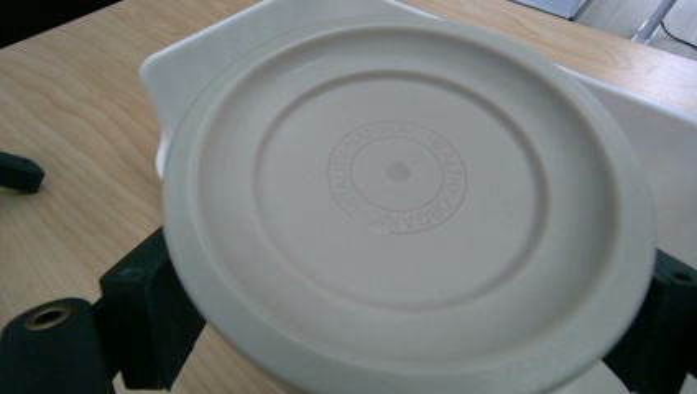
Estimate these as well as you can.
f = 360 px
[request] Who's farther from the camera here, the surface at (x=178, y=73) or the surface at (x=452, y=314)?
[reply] the surface at (x=178, y=73)
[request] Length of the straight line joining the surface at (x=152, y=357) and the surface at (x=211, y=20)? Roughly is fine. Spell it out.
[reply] thirty-seven centimetres
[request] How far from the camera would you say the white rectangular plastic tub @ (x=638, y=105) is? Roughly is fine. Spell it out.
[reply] fourteen centimetres
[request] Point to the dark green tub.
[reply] no dark green tub visible
